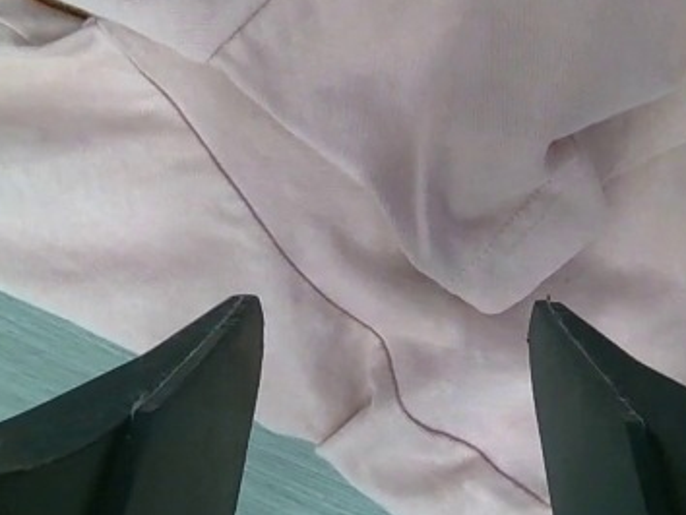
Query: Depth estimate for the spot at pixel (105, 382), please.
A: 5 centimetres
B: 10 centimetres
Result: B: 10 centimetres
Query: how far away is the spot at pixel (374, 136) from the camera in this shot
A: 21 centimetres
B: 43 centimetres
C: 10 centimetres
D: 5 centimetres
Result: A: 21 centimetres
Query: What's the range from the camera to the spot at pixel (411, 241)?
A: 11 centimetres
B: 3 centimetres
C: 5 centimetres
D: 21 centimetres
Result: D: 21 centimetres
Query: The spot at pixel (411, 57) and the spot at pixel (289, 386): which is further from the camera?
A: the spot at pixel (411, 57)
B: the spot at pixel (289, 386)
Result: B: the spot at pixel (289, 386)
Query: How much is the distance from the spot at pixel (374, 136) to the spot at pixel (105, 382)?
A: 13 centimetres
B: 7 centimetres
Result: A: 13 centimetres
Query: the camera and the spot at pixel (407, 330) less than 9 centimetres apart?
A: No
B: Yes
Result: A: No
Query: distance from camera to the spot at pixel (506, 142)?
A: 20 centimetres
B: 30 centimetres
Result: A: 20 centimetres
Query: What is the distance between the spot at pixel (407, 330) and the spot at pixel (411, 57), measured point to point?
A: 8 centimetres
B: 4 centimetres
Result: A: 8 centimetres
